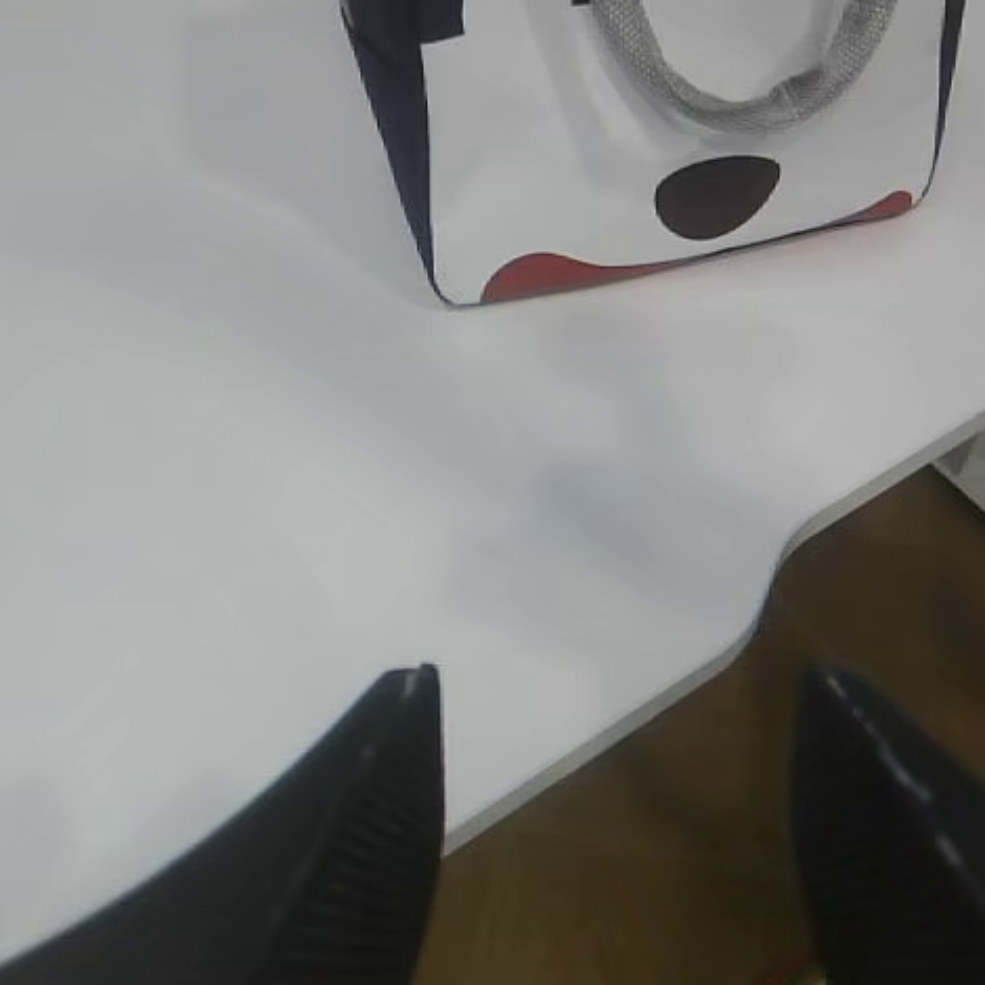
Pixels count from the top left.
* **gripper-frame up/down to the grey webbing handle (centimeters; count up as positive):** 6.7
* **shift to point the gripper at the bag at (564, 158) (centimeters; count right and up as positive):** (-1.9, 4.3)
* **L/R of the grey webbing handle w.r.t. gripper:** right
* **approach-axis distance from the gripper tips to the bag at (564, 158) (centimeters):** 33.4
